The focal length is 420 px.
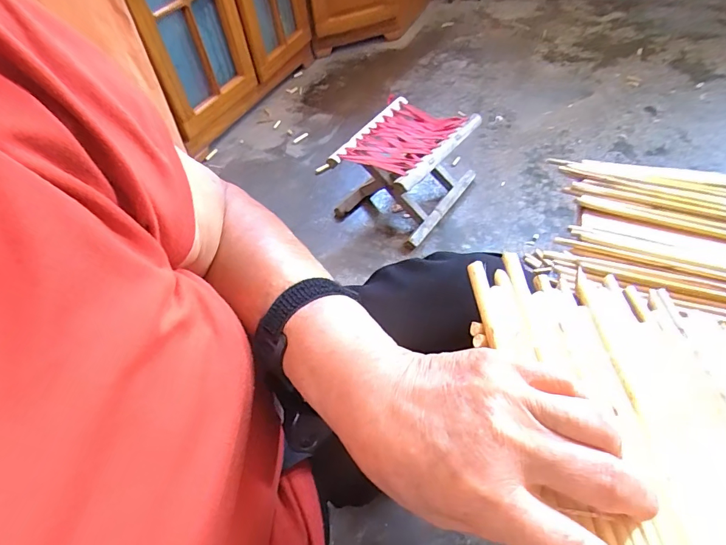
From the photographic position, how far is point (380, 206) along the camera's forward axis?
1.032 meters

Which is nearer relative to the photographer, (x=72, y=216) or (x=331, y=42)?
(x=72, y=216)

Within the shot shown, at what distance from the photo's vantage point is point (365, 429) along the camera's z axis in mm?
200

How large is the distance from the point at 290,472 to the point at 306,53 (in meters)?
1.524

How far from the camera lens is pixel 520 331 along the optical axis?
242 millimetres

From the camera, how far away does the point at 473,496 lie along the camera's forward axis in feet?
0.538

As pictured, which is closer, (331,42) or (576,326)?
(576,326)

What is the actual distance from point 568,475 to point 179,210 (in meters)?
0.238

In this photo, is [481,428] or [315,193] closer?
[481,428]

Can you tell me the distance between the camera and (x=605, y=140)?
1126 millimetres

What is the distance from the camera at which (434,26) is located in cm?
171.3

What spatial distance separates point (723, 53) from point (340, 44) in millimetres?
1300

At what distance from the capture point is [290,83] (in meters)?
1.472

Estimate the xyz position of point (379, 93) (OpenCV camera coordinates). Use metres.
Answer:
(0.054, -0.579, 1.359)

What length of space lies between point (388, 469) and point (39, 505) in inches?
5.30

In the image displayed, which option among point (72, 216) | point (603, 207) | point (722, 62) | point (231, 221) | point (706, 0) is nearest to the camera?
point (72, 216)

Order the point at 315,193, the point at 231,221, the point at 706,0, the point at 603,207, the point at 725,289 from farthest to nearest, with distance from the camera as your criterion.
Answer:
the point at 706,0, the point at 315,193, the point at 603,207, the point at 725,289, the point at 231,221

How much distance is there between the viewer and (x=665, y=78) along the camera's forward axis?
4.216ft

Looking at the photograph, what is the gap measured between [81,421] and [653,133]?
1.396 meters

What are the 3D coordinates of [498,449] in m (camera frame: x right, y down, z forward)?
(0.055, 0.071, 0.168)

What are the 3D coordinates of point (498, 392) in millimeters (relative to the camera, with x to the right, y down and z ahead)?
(59, 52, 183)

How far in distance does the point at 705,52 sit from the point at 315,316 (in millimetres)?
1780

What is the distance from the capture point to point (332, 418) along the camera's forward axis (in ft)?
0.724
